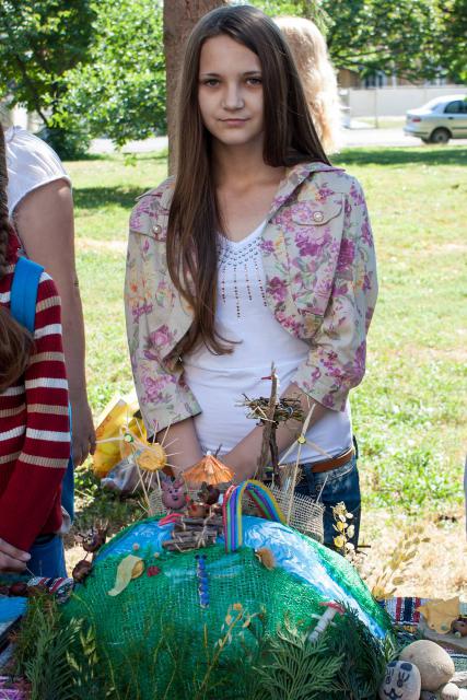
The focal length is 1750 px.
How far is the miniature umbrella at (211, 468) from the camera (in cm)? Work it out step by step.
Opposite edges: (182, 475), (233, 475)
Actual size ~ 6.8 cm
Apparent size = 233 - 182 = 51 px
Distance = focal length * actual size / apparent size = 1750 * 6.8 / 51 = 233.3 cm
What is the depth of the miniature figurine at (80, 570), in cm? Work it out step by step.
Opposite edges: (89, 560), (74, 582)
Actual size ~ 3.4 cm
Apparent size = sqrt((89 - 74)**2 + (582 - 560)**2) = 27 px
Distance = focal length * actual size / apparent size = 1750 * 3.4 / 27 = 220.4 cm
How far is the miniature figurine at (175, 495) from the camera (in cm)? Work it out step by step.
Opposite edges: (173, 478), (173, 511)
Actual size ~ 4.5 cm
Apparent size = 511 - 478 = 33 px
Distance = focal length * actual size / apparent size = 1750 * 4.5 / 33 = 238.6 cm
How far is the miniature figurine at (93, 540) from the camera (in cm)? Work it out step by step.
Opposite edges: (92, 525), (92, 559)
Actual size ~ 4.5 cm
Apparent size = 559 - 525 = 34 px
Distance = focal length * actual size / apparent size = 1750 * 4.5 / 34 = 231.6 cm
